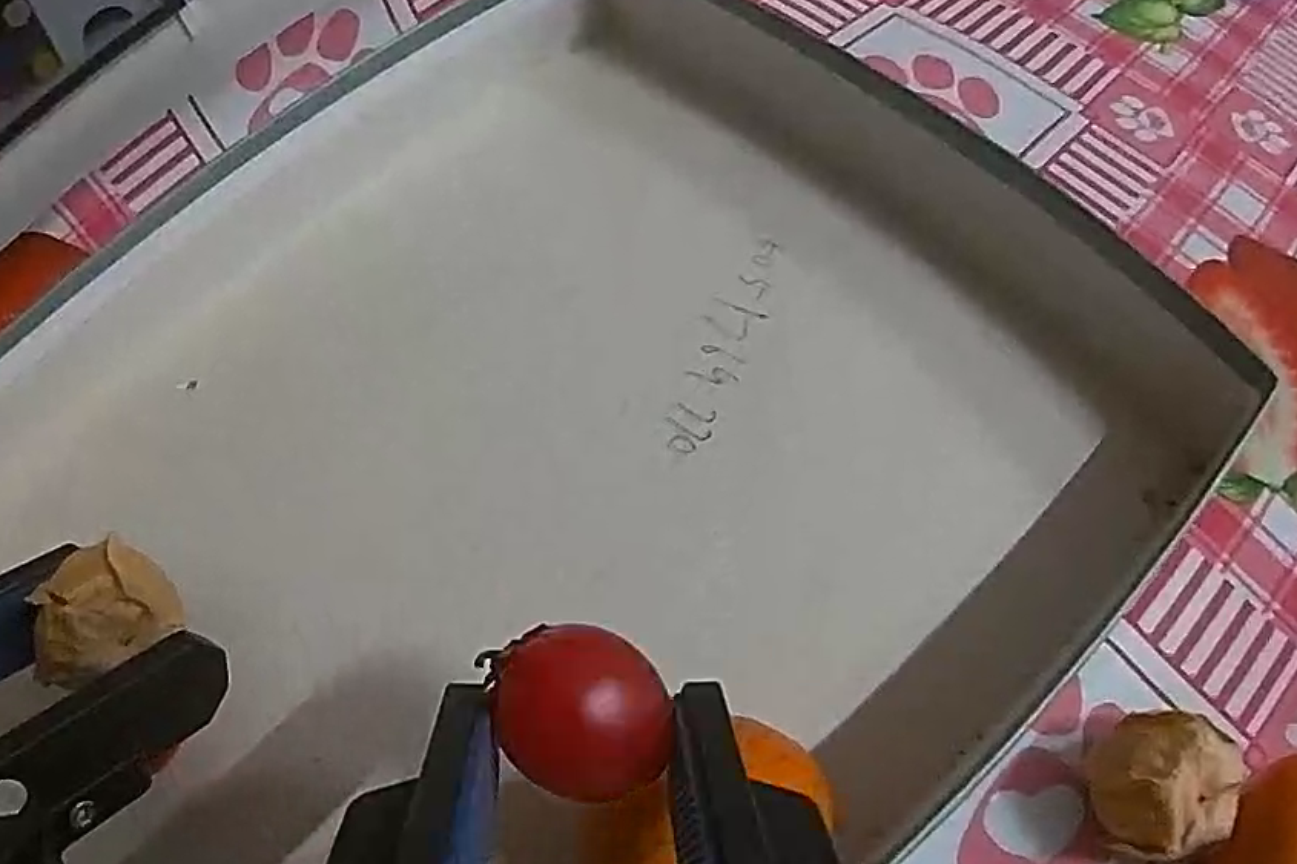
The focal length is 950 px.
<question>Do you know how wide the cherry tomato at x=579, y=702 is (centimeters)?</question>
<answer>2.2 cm.</answer>
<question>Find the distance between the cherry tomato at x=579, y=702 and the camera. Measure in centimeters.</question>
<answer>10.8 cm.</answer>
